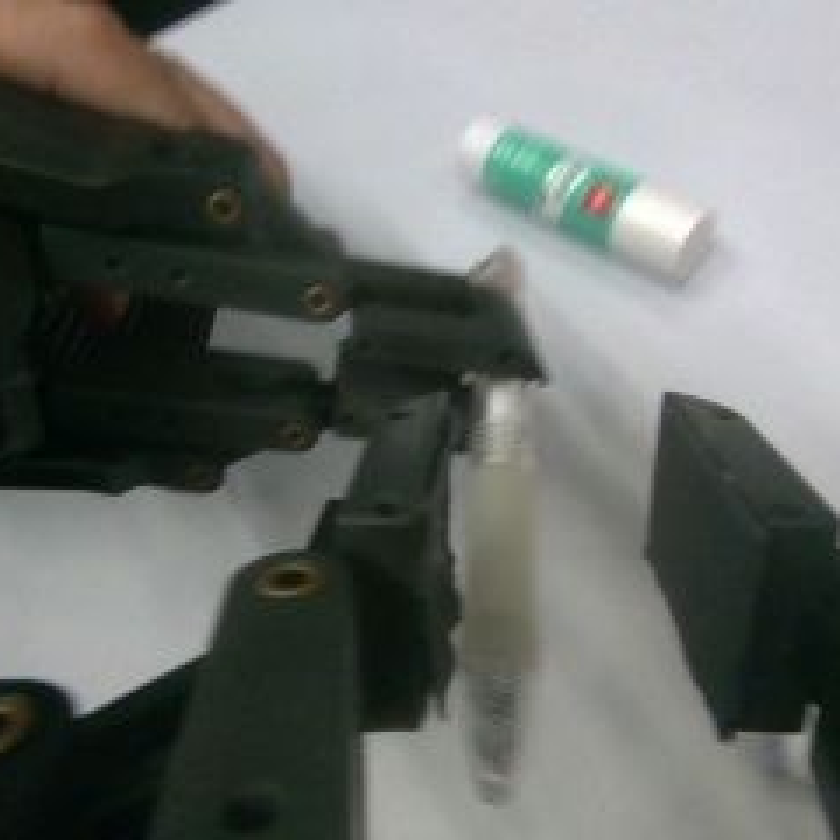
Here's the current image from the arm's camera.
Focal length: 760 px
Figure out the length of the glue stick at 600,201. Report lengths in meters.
0.097 meters
